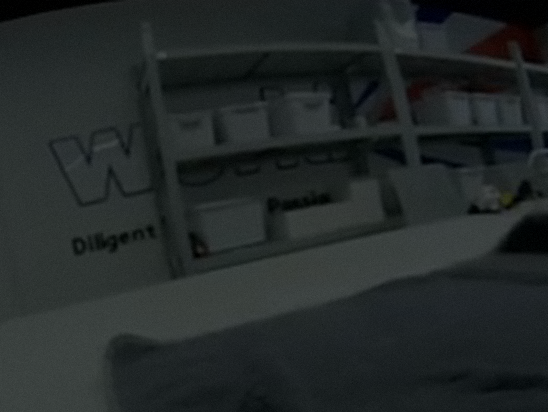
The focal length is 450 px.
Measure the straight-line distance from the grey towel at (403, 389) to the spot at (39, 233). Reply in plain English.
About 8.8 ft.
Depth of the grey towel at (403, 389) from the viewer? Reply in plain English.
Roughly 0.7 ft from the viewpoint.
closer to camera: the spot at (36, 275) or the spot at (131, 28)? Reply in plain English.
Pretty sure it's the spot at (36, 275).
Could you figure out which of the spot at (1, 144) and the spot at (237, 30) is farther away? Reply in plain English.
The spot at (237, 30) is more distant.
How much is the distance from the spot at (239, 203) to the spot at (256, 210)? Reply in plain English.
Around 0.4 ft, point to point.
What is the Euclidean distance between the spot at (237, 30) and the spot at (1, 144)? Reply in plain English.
I get 5.9 ft.
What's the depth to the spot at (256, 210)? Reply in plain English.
Roughly 8.5 ft from the viewpoint.
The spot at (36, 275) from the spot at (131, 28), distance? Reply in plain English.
Around 5.8 ft, point to point.
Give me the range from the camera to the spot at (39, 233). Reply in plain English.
It's about 8.1 ft away.
